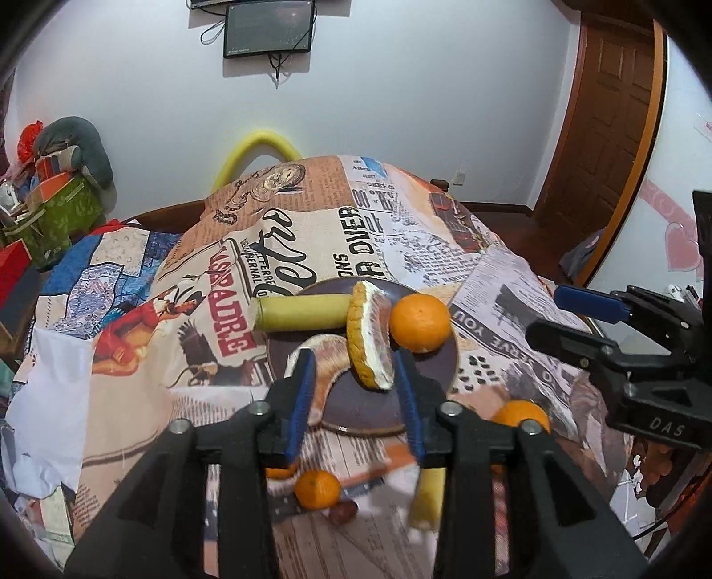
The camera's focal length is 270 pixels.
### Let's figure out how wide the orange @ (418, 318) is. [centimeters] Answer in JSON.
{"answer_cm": 6.1}

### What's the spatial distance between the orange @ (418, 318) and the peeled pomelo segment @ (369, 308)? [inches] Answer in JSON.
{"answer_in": 1.9}

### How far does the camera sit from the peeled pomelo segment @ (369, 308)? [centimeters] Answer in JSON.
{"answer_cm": 26.4}

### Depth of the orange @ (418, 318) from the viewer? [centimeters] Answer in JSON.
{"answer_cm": 25.8}

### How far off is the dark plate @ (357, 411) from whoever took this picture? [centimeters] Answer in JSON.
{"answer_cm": 22.2}

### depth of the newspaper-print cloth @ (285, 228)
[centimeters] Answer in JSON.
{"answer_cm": 43.5}

